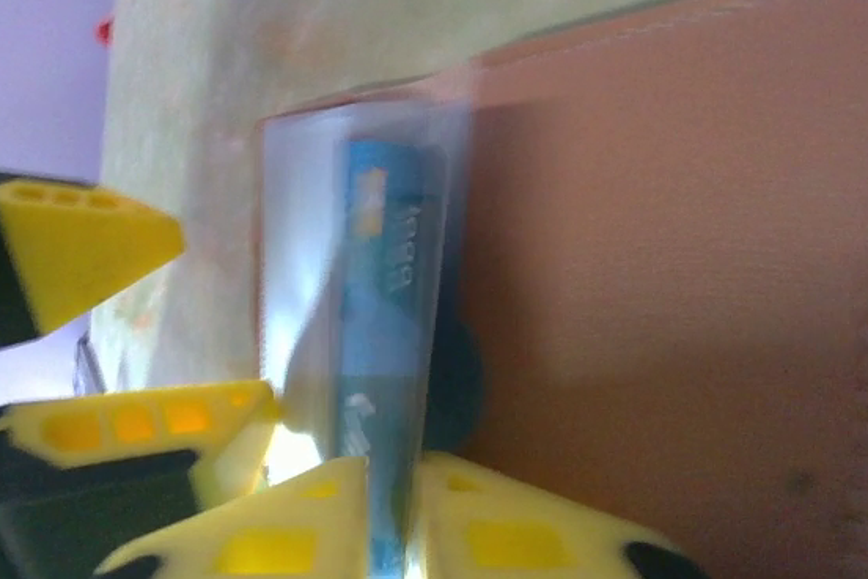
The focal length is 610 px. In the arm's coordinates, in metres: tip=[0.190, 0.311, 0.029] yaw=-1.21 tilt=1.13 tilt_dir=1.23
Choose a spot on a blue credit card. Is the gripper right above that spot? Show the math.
Blue credit card: at (389, 290)
Going straight down, the gripper lands at: (391, 483)
Error right in the image ≈ 0.006 m
Error up in the image ≈ 0.029 m
Image right, in the arm's axes = (cos(yaw), sin(yaw)) = (cos(-1.21), sin(-1.21)) = (0.353, -0.936)
Image up, in the arm's axes = (-sin(yaw), cos(yaw)) = (0.936, 0.353)
Move = error right × image right + error up × image up = 0.006 × (0.353, -0.936) + 0.029 × (0.936, 0.353) = (0.029, 0.005) m
Target = tip + move = (0.190, 0.311) + (0.029, 0.005) = (0.219, 0.316) m
Length of the move = √(0.029² + 0.005²) = 0.029 m
Lined up (within 0.02 m)? 0.029 ≥ 0.02, so no
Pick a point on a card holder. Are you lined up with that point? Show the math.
Card holder: at (661, 258)
Going straight down, the gripper lands at: (391, 483)
Error right in the image ≈ 0.037 m
Error up in the image ≈ 0.030 m
Image right, in the arm's axes = (cos(yaw), sin(yaw)) = (cos(-1.21), sin(-1.21)) = (0.353, -0.936)
Image up, in the arm's axes = (-sin(yaw), cos(yaw)) = (0.936, 0.353)
Move = error right × image right + error up × image up = 0.037 × (0.353, -0.936) + 0.030 × (0.936, 0.353) = (0.041, -0.024) m
Target = tip + move = (0.190, 0.311) + (0.041, -0.024) = (0.231, 0.287) m
Length of the move = √(0.041² + (-0.024)²) = 0.048 m
Lined up (within 0.02 m)? 0.048 ≥ 0.02, so no
